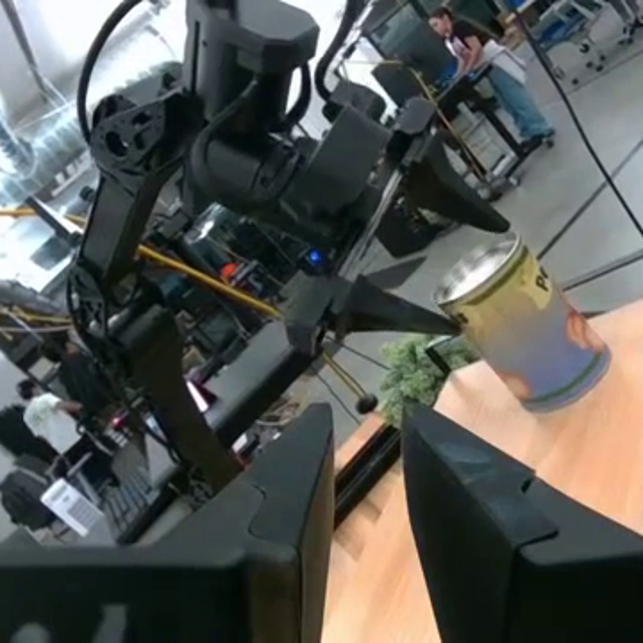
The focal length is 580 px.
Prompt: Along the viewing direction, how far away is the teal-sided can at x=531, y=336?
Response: 34.5 cm

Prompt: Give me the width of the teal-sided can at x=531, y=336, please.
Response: 6.4 cm

